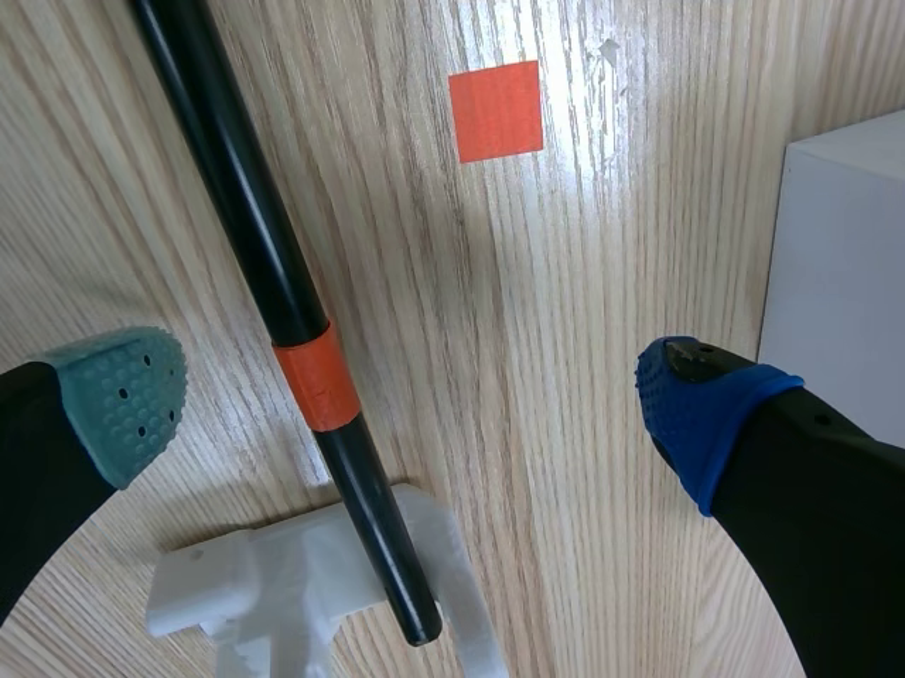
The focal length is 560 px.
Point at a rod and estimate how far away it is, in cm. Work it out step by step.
Pixel: (269, 297)
Edge pixels: (266, 326), (321, 304)
Apparent span = √((321 - 266)² + (326 - 304)²) = 59 px
Real span ≈ 1.1 cm
Depth = focal length × real span / apparent span = 560 × 1.1 / 59 = 10.4 cm
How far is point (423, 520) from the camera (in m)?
0.160
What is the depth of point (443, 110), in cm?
11.8
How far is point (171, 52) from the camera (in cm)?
8.6
